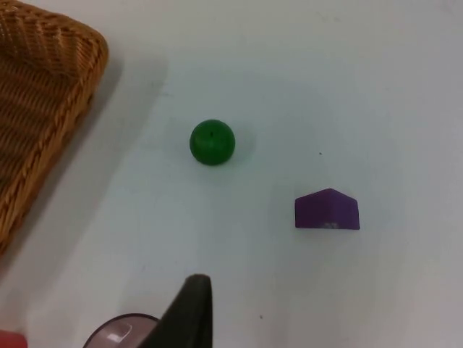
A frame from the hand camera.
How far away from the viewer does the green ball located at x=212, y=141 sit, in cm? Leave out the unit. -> 41.6
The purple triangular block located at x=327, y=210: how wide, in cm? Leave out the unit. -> 3.6
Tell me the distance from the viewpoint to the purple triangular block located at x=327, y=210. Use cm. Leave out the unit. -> 38.8
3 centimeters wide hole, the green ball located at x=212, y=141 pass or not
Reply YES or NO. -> NO
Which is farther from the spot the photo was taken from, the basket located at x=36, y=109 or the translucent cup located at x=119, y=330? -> basket
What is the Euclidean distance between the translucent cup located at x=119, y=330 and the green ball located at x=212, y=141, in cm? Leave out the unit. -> 19.2
